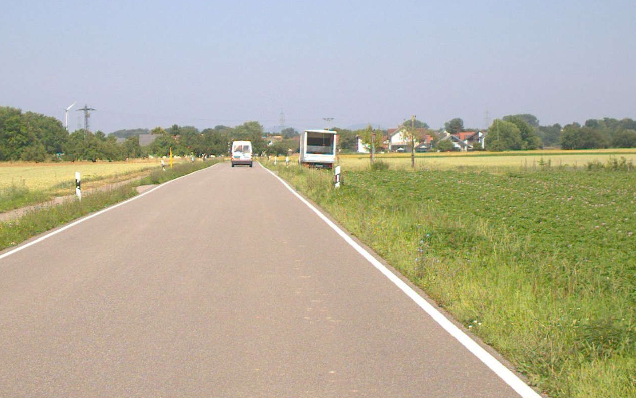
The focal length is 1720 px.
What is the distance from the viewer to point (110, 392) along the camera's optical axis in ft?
35.2

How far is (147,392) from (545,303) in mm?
4894

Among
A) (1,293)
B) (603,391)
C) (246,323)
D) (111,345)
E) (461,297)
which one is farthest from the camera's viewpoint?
(1,293)

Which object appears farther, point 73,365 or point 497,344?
point 497,344

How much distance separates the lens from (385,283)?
19.4 m

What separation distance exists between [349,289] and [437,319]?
3.30 m

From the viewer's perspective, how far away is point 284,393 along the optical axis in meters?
10.7

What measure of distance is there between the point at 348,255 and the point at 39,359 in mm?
12071

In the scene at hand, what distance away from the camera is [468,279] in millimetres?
18610

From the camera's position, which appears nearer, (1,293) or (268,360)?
(268,360)

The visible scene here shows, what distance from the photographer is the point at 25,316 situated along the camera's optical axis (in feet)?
52.9

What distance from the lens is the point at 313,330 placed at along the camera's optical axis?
47.5 ft

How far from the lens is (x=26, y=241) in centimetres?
2965

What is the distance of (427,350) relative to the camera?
514 inches

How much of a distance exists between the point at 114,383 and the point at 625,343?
131 inches

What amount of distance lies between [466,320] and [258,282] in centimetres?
472

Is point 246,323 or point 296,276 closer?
point 246,323

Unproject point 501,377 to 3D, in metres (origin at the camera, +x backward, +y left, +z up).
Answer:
(-11.54, -1.22, -1.18)

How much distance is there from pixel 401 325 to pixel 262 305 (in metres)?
2.14

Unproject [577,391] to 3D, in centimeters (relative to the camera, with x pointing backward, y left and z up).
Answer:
(-1053, -157, -116)

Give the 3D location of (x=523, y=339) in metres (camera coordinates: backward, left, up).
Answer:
(-13.47, -1.59, -1.08)

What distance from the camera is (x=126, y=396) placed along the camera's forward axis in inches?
414

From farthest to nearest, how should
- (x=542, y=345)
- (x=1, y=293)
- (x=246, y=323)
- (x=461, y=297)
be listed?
(x=1, y=293) → (x=461, y=297) → (x=246, y=323) → (x=542, y=345)
